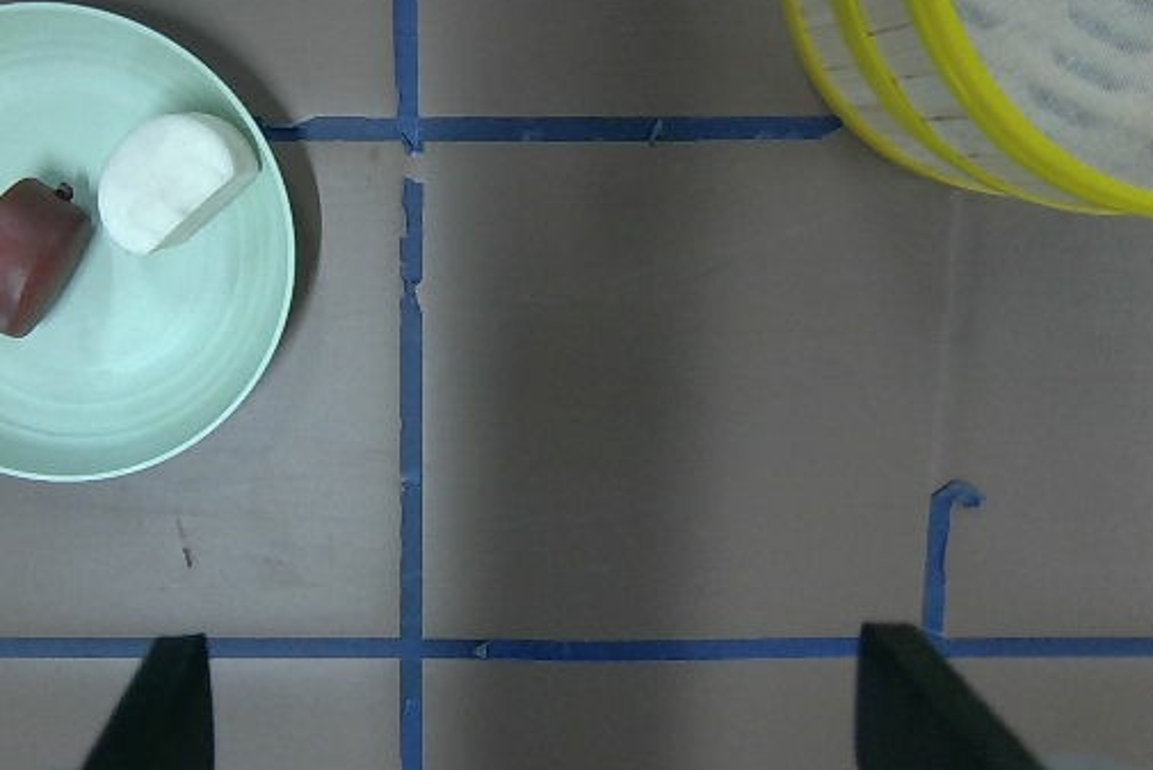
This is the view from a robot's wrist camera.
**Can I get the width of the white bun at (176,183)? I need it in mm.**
43

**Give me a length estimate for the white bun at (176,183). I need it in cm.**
6.5

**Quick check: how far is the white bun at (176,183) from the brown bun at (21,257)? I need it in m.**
0.070

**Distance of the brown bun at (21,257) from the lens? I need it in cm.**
42.2

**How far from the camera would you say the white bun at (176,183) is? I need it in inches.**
16.4

